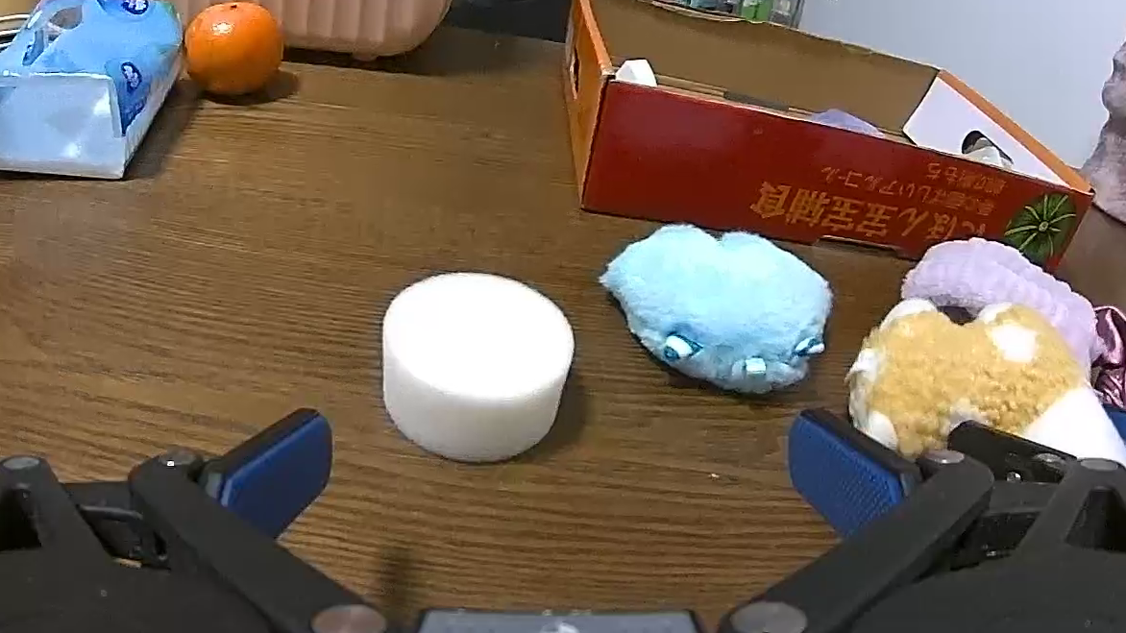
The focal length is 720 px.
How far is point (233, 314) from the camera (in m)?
0.244
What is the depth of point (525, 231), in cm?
33.1
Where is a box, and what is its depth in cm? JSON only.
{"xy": [722, 146], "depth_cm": 33.6}
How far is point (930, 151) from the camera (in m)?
0.340
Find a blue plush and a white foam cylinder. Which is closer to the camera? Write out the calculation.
Blue plush: at (734, 310), depth ≈ 24.9 cm
White foam cylinder: at (477, 350), depth ≈ 21.0 cm
Compare the depths: 21.0 < 24.9
Answer: white foam cylinder
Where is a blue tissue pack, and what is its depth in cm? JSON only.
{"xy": [72, 93], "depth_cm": 27.0}
